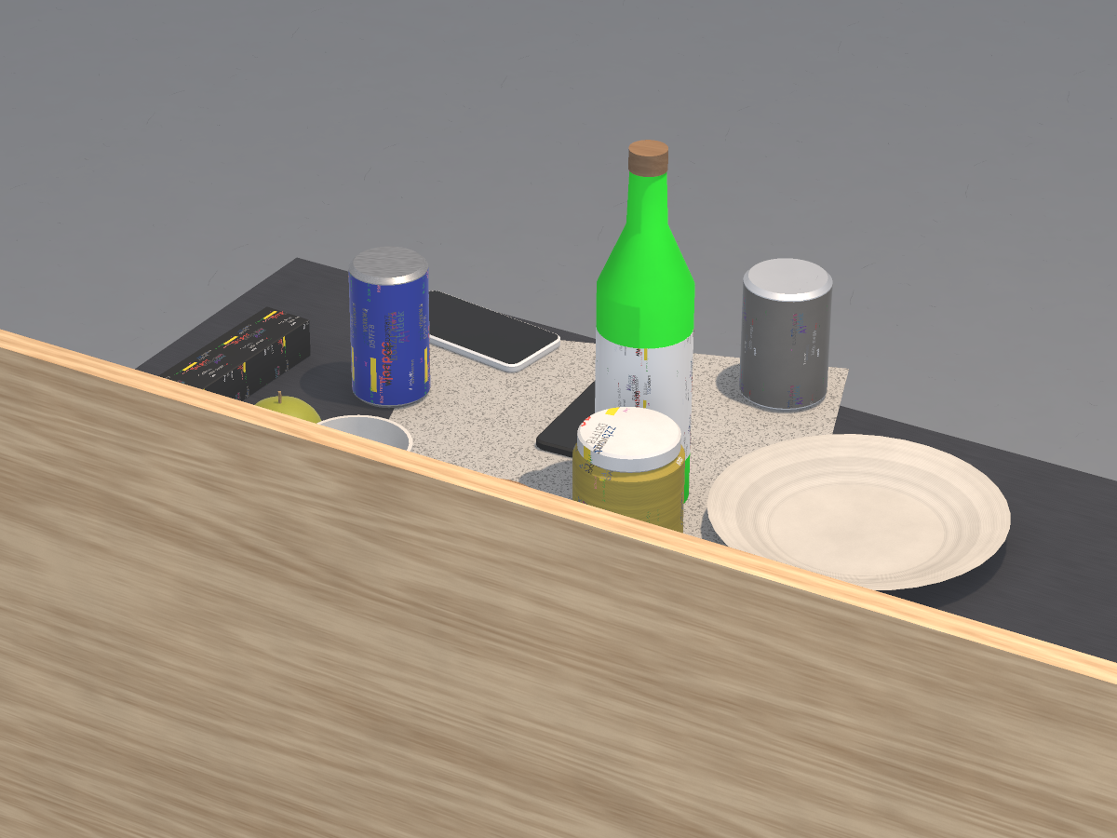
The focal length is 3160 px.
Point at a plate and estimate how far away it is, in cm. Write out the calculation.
Location: (861, 509)
Edge pixels: (728, 466), (999, 547)
Size in the image = √((999 - 728)² + (547 - 466)²) = 283 px
Real size ≈ 23.3 cm
Distance from the camera = focal length × real size / size in the image = 3160 × 23.3 / 283 = 260.2 cm
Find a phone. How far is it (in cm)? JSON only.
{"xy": [486, 333], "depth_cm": 274.2}
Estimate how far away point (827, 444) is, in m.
2.555
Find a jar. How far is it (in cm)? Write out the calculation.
Location: (631, 466)
Edge pixels: (572, 467), (685, 470)
Size in the image = √((685 - 572)² + (470 - 467)²) = 113 px
Real size ≈ 8.5 cm
Distance from the camera = focal length × real size / size in the image = 3160 × 8.5 / 113 = 237.7 cm
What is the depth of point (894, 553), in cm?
244.0
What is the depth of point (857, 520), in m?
2.481
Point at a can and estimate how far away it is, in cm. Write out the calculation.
Location: (785, 334)
Edge pixels: (782, 411), (788, 258)
Size in the image = √((788 - 782)² + (411 - 258)²) = 153 px
Real size ≈ 12.7 cm
Distance from the camera = focal length × real size / size in the image = 3160 × 12.7 / 153 = 262.3 cm
